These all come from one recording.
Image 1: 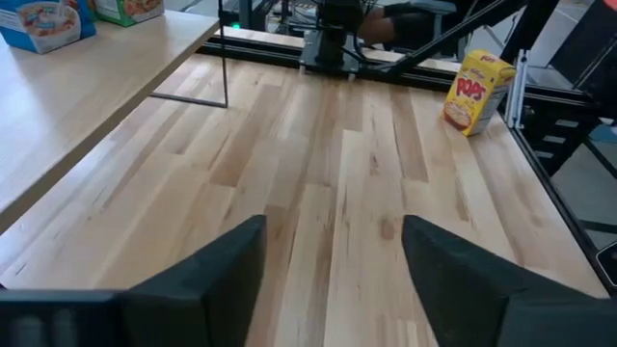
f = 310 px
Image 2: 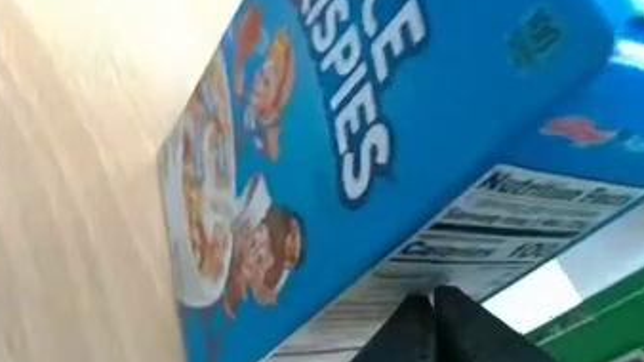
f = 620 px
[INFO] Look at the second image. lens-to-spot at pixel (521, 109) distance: 7.1 centimetres
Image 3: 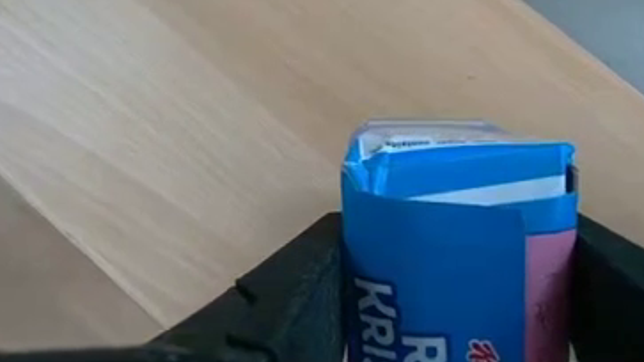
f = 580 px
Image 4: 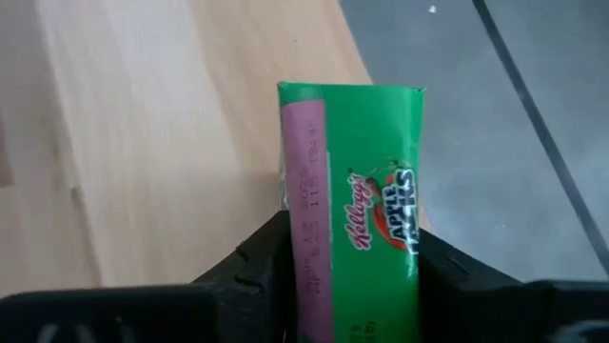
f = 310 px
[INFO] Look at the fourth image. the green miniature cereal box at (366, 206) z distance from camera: 6.9 centimetres
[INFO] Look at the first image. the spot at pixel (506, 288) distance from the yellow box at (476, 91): 53.8 centimetres
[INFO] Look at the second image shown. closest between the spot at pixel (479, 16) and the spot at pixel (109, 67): The spot at pixel (479, 16)
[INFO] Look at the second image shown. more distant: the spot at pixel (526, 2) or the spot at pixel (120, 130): The spot at pixel (120, 130)
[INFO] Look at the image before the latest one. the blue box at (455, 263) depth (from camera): 8.3 centimetres
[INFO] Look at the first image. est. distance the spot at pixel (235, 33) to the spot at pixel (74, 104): 60.6 centimetres
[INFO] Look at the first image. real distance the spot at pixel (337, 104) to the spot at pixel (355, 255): 32.8 centimetres
